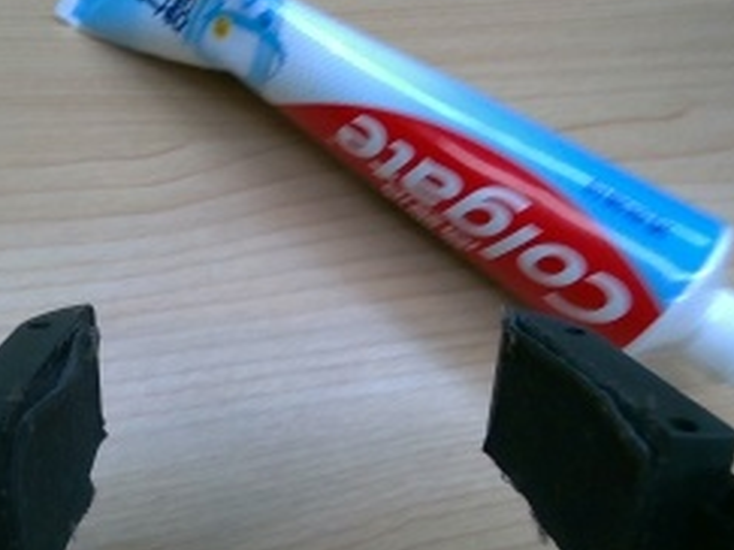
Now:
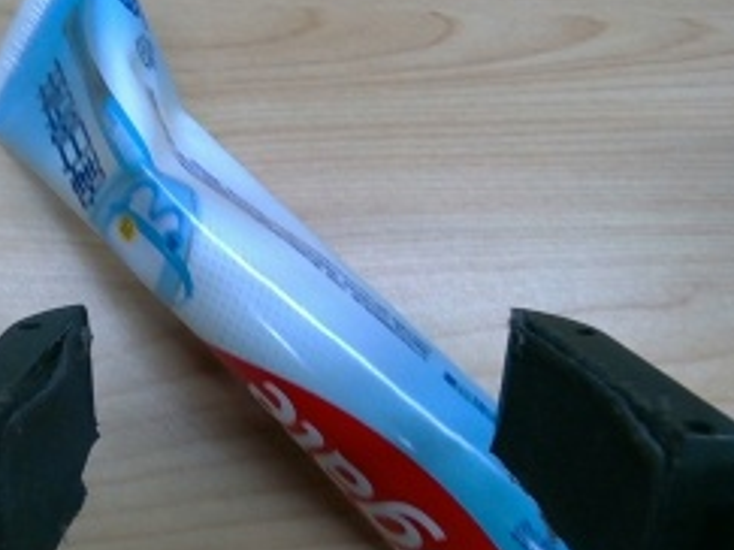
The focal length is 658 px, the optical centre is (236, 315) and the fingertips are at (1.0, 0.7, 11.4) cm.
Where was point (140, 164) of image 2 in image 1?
out of view
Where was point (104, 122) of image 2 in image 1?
out of view
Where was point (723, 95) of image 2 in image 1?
out of view
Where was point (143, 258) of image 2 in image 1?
[237, 47]
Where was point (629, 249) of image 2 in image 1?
[625, 82]
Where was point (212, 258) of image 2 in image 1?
[302, 33]
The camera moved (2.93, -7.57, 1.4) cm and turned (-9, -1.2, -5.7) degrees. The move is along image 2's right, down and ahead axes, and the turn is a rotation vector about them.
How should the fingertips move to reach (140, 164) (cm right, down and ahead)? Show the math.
Match in image 1: out of view, so can't triangulate
Depth ≈ 12.7 cm
Right of the camera = (x - centre x) × depth / focal length = (140 - 236) × 12.7 / 658 = -1.9 cm
Down from the camera = (y - centre y) × depth / focal length = (164 - 315) × 12.7 / 658 = -2.9 cm
Offset = (right, down, depth) - fingertips = (-1.9, -2.9, 12.7) - (1.0, 0.7, 11.4) = (-2.9, -3.6, 1.3) cm
Between the fingers? no
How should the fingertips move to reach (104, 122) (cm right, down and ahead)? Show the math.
Match in image 1: out of view, so can't triangulate
Depth ≈ 13.4 cm
Right of the camera = (x - centre x) × depth / focal length = (104 - 236) × 13.4 / 658 = -2.7 cm
Down from the camera = (y - centre y) × depth / focal length = (122 - 315) × 13.4 / 658 = -3.9 cm
Offset = (right, down, depth) - fingertips = (-2.7, -3.9, 13.4) - (1.0, 0.7, 11.4) = (-3.7, -4.6, 2.0) cm
Between the fingers? no
